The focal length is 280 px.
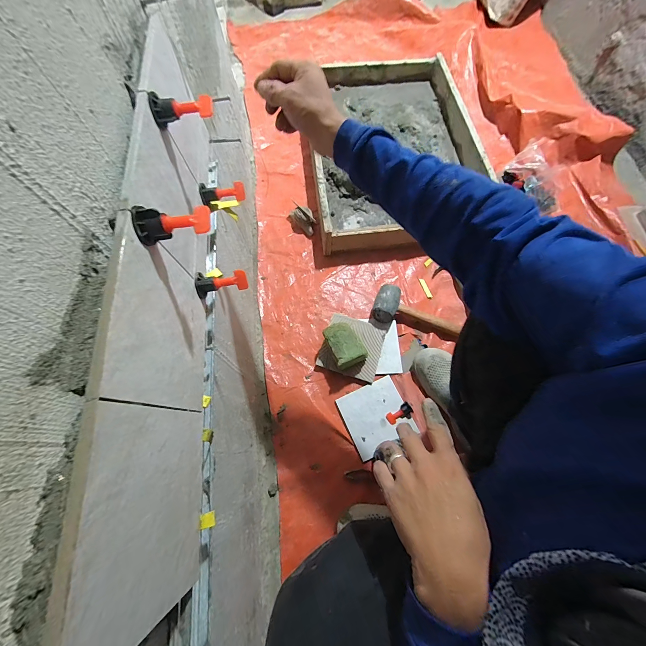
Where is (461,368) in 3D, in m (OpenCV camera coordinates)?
(0.214, 0.070, 0.433)

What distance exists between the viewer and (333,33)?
1.228 m

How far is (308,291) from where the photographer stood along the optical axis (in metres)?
0.793

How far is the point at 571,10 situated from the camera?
3.539 ft

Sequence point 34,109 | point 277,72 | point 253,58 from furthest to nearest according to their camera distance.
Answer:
point 253,58 → point 277,72 → point 34,109

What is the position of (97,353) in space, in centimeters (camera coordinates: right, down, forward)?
(-14.7, 2.0, 18.2)

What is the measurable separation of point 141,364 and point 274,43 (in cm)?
157.1

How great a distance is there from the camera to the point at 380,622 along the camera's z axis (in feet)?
0.839

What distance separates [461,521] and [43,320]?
331 millimetres

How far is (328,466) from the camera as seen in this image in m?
0.647

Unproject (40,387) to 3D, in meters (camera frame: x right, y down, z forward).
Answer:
(-0.163, 0.037, 0.161)

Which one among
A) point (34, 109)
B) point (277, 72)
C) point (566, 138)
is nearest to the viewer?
point (34, 109)

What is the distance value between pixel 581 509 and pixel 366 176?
359 millimetres

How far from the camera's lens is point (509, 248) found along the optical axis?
25.4cm

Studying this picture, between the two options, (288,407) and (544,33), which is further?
(544,33)

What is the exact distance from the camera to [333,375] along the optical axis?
2.317ft

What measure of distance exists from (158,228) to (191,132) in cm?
22.8

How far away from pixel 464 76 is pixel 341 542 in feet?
4.888

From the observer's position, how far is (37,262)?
0.169 meters

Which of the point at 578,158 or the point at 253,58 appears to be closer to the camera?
the point at 578,158

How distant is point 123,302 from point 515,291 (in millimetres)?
322

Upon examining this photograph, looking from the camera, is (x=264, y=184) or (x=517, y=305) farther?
(x=264, y=184)

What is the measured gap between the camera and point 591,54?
1.036 m
